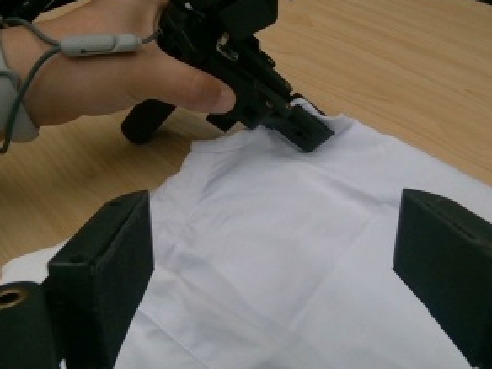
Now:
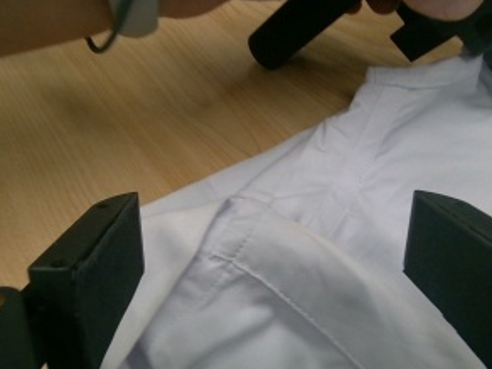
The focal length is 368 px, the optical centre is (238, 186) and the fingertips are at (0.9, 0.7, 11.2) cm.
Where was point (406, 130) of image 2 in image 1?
[224, 179]
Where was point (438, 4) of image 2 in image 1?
[205, 108]
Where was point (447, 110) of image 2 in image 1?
[255, 161]
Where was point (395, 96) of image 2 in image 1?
[208, 159]
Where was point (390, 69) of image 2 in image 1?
[204, 141]
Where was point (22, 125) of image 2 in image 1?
out of view
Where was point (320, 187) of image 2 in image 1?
[161, 225]
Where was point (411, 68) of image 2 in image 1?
[217, 139]
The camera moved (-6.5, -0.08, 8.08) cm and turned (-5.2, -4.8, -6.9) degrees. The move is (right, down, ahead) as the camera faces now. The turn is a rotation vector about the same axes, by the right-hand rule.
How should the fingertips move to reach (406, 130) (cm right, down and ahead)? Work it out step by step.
Same point in image 1: (224, 179)
Lens distortion: small
Without the rotation = (224, 179) rotated by (5.2, 4.8, 6.9) degrees = (258, 146)
Shift in x = 258 − 406 = -148 px
Pixels from centre = 258 − 238 = 20 px
Depth = (focal length × move right − pixels from centre × move ahead) ÷ shift = (368 × (-6.5) − 20 × 8.08) ÷ (-148) = (-2392 − 161.6) ÷ (-148) = -2553.6 ÷ (-148) = 17.3 cm
Right of the camera = (x − centre x) × depth ÷ focal length = (406 − 238) × 17.3 ÷ 368 = 7.9 cm
Down from the camera = (y − centre y) × depth ÷ focal length = (130 − 186) × 17.3 ÷ 368 = -2.6 cm
From the fingertips = (right, down, depth) − fingertips = (7.9, -2.6, 17.3) − (0.9, 0.7, 11.2) = (7.0, -3.3, 6.1) cm
Is that point where the fingertips would close? no
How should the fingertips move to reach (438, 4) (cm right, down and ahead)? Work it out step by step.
Same point in image 1: (205, 108)
Lens distortion: small
Without the rotation = (205, 108) rotated by (5.2, 4.8, 6.9) degrees = (247, 71)
Shift in x = 247 − 438 = -191 px
Pixels from centre = 247 − 238 = 9 px
Depth = (focal length × move right − pixels from centre × move ahead) ÷ shift = (368 × (-6.5) − 9 × 8.08) ÷ (-191) = (-2392 − 72.72) ÷ (-191) = -2464.72 ÷ (-191) = 12.9 cm
Right of the camera = (x − centre x) × depth ÷ focal length = (438 − 238) × 12.9 ÷ 368 = 7.0 cm
Down from the camera = (y − centre y) × depth ÷ focal length = (4 − 186) × 12.9 ÷ 368 = -6.4 cm
From the fingertips = (right, down, depth) − fingertips = (7.0, -6.4, 12.9) − (0.9, 0.7, 11.2) = (6.1, -7.1, 1.7) cm
Is that point where the fingertips would close? no
